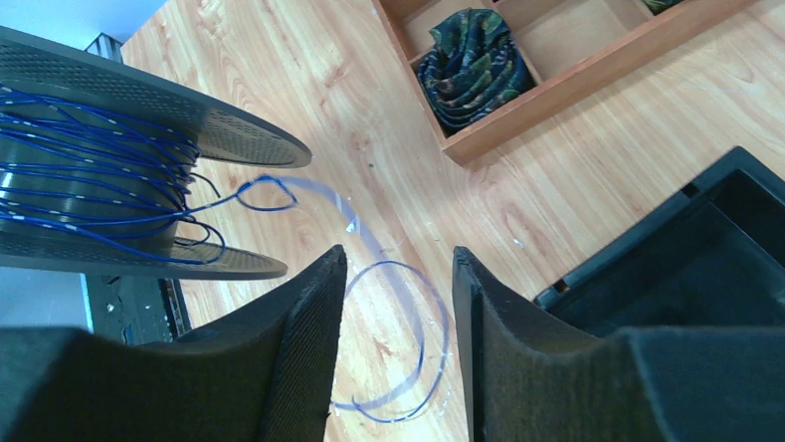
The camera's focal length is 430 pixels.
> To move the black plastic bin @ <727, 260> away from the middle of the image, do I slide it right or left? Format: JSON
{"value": "right"}
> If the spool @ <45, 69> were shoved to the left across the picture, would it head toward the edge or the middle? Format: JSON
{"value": "the edge"}
